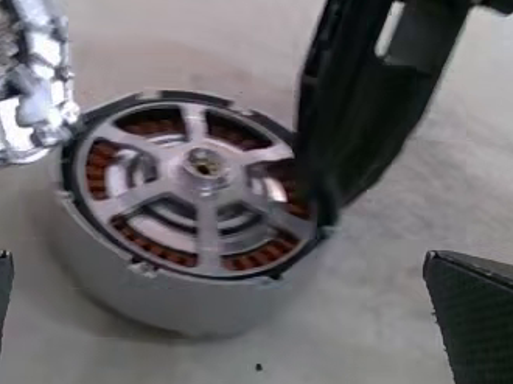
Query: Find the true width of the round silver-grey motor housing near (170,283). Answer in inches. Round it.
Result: 3
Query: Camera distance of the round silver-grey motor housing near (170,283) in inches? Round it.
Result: 7
